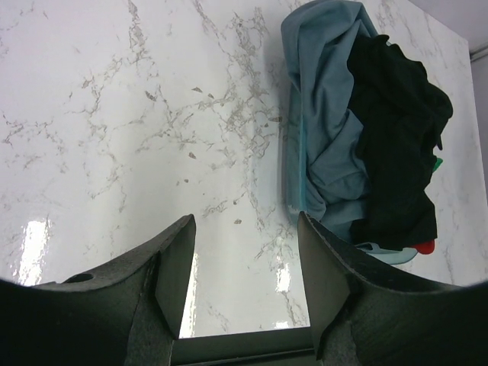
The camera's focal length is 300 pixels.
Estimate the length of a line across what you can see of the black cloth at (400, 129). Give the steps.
Physical span: about 27.2 cm
Edges: (399, 48), (402, 247)
Span in pixels = sqrt((402 - 399)^2 + (247 - 48)^2) = 199 px
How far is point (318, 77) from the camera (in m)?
0.36
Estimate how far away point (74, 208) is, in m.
0.31
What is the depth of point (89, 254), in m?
0.31
